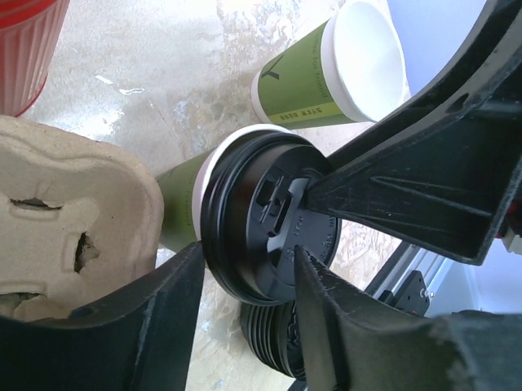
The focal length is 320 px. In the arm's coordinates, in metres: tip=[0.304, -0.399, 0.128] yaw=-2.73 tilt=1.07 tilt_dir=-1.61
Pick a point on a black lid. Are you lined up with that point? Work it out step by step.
Black lid: pixel (256, 220)
Going straight down, the gripper lands at: (248, 250)
Error right in the picture ≈ -0.007 m, after correcting for the viewing angle (in raw pixels, the point is right of the landing spot)
Error up in the picture ≈ 0.014 m
Picture right, in the arm's axes = (cos(yaw), sin(yaw)) = (cos(-2.73), sin(-2.73)) = (-0.916, -0.400)
Picture up, in the arm's axes = (-sin(yaw), cos(yaw)) = (0.400, -0.916)
Move = error right × picture right + error up × picture up = -0.007 × (-0.916, -0.400) + 0.014 × (0.400, -0.916) = (0.012, -0.010) m
Goal = tip + move = (0.304, -0.399) + (0.012, -0.010) = (0.316, -0.409) m
Distance to move = √(0.012² + (-0.010)²) = 0.016 m
Lined up (within 0.02 m)? 0.016 < 0.02, so yes
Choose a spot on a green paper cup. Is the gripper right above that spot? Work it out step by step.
Green paper cup: pixel (341, 75)
Going straight down, the gripper lands at: (248, 250)
Error right in the picture ≈ 0.074 m
Error up in the picture ≈ 0.107 m
Picture right, in the arm's axes = (cos(yaw), sin(yaw)) = (cos(-2.73), sin(-2.73)) = (-0.916, -0.400)
Picture up, in the arm's axes = (-sin(yaw), cos(yaw)) = (0.400, -0.916)
Move = error right × picture right + error up × picture up = 0.074 × (-0.916, -0.400) + 0.107 × (0.400, -0.916) = (-0.025, -0.128) m
Goal = tip + move = (0.304, -0.399) + (-0.025, -0.128) = (0.279, -0.527) m
Distance to move = √((-0.025)² + (-0.128)²) = 0.130 m
Lined up (within 0.02 m)? 0.130 ≥ 0.02, so no
